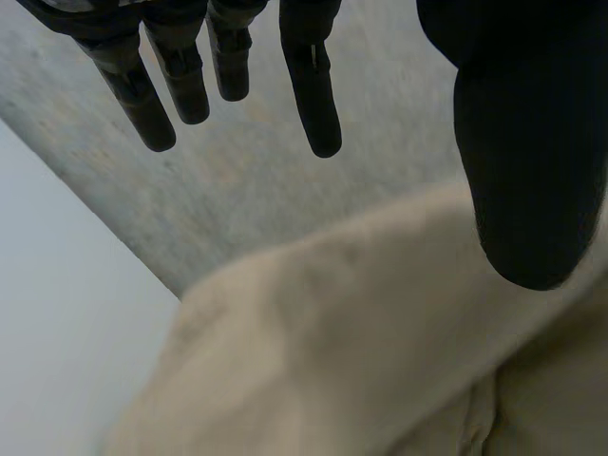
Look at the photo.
Query: The point at (27,338): more than 70cm from the lens or not?
Result: nope
Query: distance camera the point at (377,135)
Result: 49.9cm from the camera.
Query: Could you estimate how far the point at (419,159) is from the camera?
Result: The camera is 49.7cm from the point at (419,159).
Query: Measure the point at (319,180) to the point at (419,159), straight line.
Result: Looks like 13.6cm.
Query: the point at (319,180) vs the point at (20,294), which is further away
Result: That would be the point at (319,180).
Query: Which of these two is further from the camera: the point at (18,62), the point at (75,351)?
Result: The more distant is the point at (18,62).
Query: Tell me the distance between the point at (27,338) and the point at (18,62).
Result: They're about 40.3cm apart.
